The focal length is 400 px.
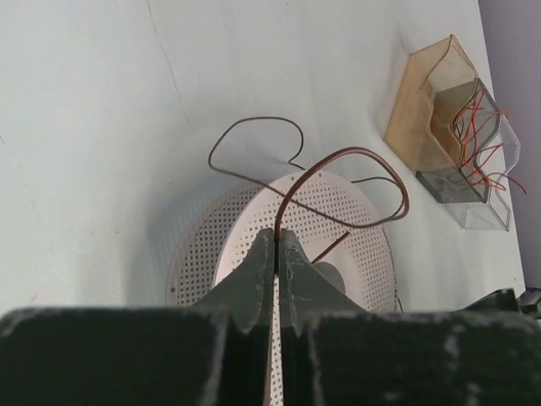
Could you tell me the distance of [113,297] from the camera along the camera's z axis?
10.85 inches

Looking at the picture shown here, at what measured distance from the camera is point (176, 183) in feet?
1.02

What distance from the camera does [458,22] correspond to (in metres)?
0.66

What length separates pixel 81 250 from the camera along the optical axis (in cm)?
26.5

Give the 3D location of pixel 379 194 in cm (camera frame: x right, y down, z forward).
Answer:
(13.1, -1.1, 47.7)

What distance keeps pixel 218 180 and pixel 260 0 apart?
0.18 meters

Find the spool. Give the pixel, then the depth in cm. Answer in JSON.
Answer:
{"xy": [361, 213], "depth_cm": 34.8}

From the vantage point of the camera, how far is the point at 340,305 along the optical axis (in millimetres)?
81

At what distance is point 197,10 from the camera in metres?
0.33

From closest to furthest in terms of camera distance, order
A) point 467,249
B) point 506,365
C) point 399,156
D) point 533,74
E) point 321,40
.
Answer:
point 506,365, point 321,40, point 399,156, point 467,249, point 533,74

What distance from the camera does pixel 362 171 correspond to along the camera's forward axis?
45.9cm

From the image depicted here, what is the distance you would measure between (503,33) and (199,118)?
728 millimetres

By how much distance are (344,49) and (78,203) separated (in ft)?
1.10

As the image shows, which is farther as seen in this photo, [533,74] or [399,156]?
[533,74]

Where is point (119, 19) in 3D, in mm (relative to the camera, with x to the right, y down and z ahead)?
(-111, -134, 290)

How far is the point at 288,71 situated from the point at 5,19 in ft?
0.78

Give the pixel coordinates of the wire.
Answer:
[345,152]

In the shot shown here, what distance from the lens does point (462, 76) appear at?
539 millimetres
